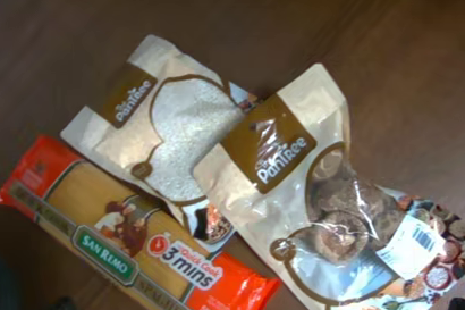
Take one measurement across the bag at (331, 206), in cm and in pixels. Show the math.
Real span ≈ 22.5 cm
Endpoints: (248, 117), (426, 309)
Apparent span = √((426 − 248)² + (309 − 117)²) = 262 px
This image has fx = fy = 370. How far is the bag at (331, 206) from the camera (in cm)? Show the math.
Distance from the camera = focal length × real span / apparent span = 370 × 22.5 / 262 = 31.8 cm
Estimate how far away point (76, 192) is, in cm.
36.9
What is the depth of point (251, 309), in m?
0.318
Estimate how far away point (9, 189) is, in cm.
38.5
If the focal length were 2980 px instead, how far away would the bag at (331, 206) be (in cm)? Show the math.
Distance from the camera = focal length × real span / apparent span = 2980 × 22.5 / 262 = 255.9 cm
